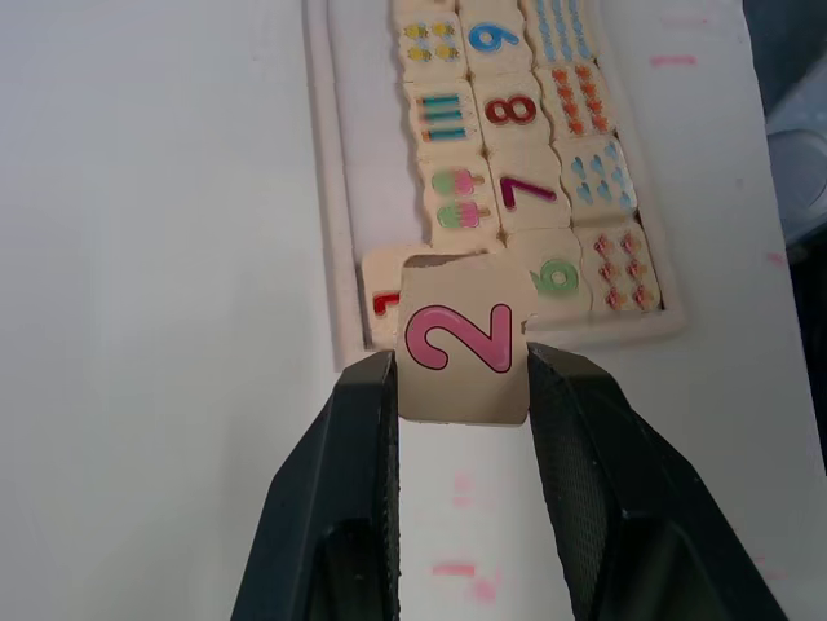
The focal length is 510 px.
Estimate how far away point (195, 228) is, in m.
0.195
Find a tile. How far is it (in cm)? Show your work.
Position in the image: (533, 201)
Edge pixels: (497, 196), (560, 183)
Span in pixels = √((560 - 497)² + (196 - 183)²) = 64 px
True span ≈ 2.6 cm
Depth = focal length × true span / span in pixels = 510 × 2.6 / 64 = 20.7 cm
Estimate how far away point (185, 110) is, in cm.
20.8
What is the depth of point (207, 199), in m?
0.199
